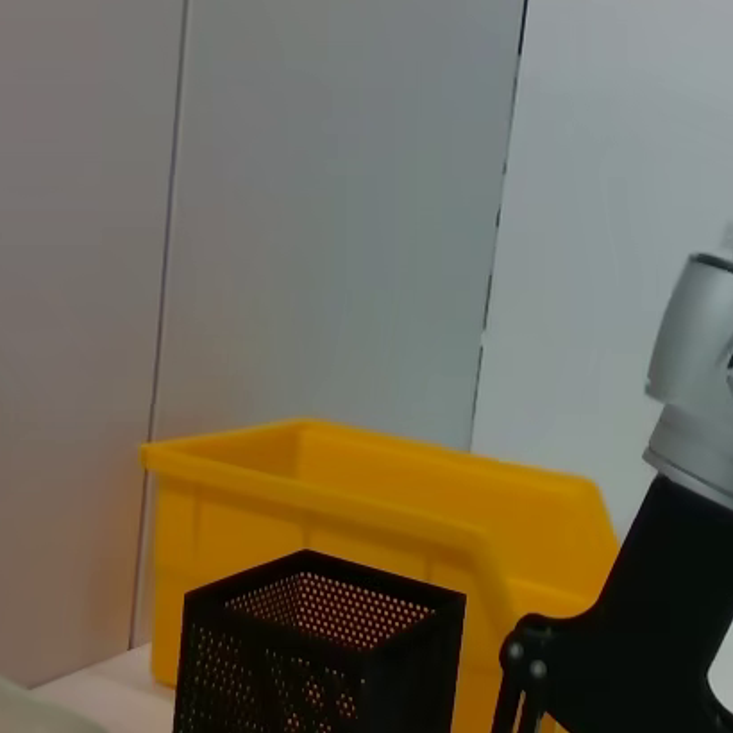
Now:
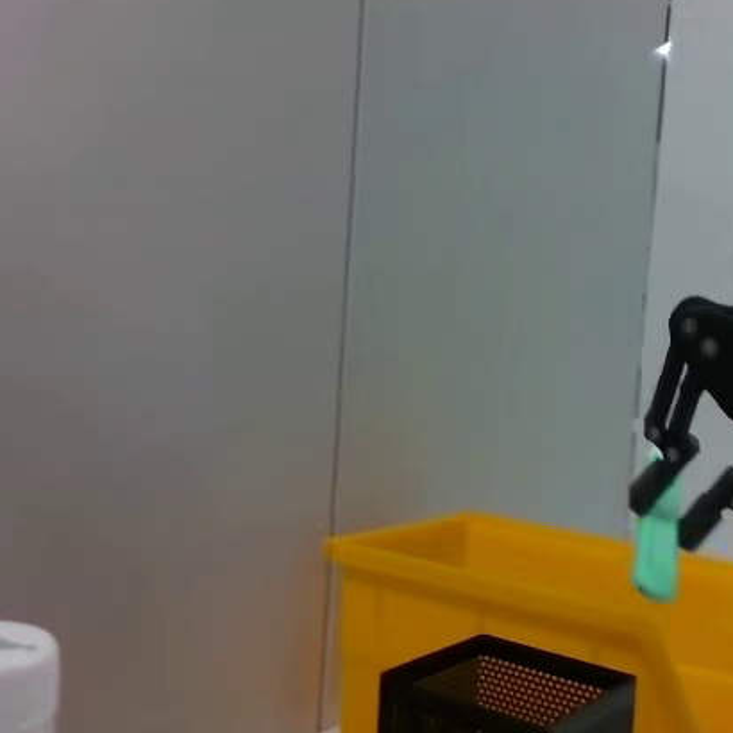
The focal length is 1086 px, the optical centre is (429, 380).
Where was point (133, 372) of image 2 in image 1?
out of view
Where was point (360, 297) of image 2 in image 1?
[187, 178]
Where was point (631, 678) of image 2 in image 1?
[461, 596]
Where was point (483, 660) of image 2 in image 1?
[305, 577]
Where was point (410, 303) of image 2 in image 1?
[245, 189]
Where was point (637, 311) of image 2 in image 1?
[489, 217]
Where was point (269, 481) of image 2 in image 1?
[75, 378]
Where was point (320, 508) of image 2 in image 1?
[137, 410]
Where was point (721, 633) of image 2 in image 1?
[556, 548]
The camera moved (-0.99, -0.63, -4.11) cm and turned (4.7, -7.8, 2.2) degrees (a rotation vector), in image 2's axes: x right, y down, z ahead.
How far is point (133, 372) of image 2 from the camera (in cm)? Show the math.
Same point in image 1: out of view, so can't triangulate
Depth ≈ 49.2 cm
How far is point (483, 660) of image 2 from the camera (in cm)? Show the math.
Same point in image 1: (305, 577)
Lens distortion: small
Corrected for the turn = (305, 577) rotated by (-4.7, 7.8, -2.2) degrees = (462, 671)
Disparity in x = 462 - 483 = -21 px
Pixels from centre = 462 - 429 = 33 px
Depth = (focal length · move right - pixels from centre · move ahead) / disparity = (1086 · (-0.99) - 33 · (-4.11)) / (-21) = (-1075.14 - (-135.63)) / (-21) = -939.51 / (-21) = 44.7 cm
